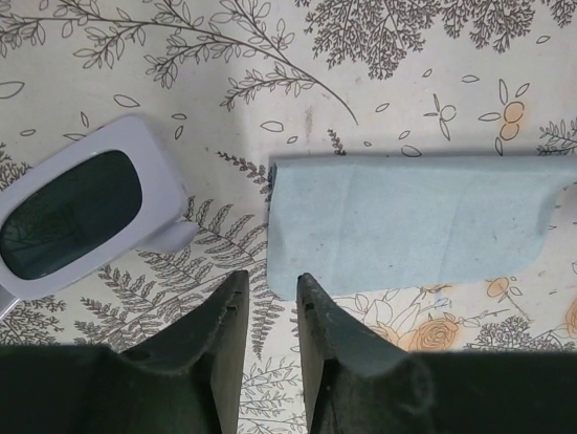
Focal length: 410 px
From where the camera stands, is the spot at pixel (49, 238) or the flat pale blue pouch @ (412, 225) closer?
spot at pixel (49, 238)
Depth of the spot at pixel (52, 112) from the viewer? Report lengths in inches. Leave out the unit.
5.2
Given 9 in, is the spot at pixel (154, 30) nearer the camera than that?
yes
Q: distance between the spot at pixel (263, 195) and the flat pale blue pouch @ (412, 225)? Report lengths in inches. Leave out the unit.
2.8
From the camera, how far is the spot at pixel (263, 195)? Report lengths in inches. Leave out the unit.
6.4
